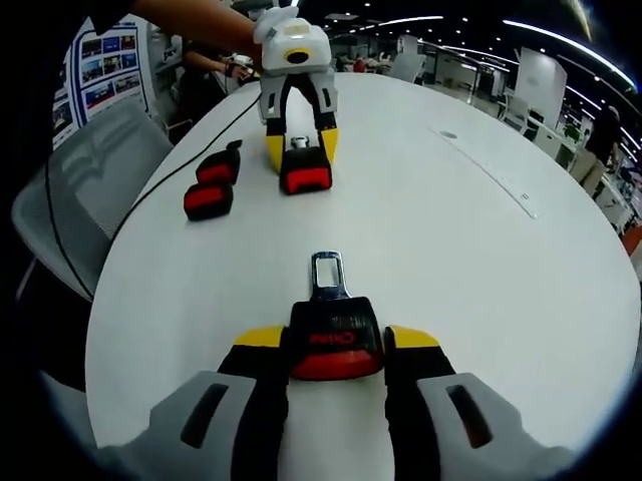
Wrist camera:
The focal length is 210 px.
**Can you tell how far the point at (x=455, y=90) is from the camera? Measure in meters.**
4.025

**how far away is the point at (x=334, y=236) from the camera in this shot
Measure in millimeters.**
182

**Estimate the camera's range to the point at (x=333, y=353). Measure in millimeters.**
94

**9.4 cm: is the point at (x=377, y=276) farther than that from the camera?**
yes

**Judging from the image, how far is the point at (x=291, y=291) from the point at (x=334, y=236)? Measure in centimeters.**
6.1

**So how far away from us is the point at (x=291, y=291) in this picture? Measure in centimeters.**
14.8

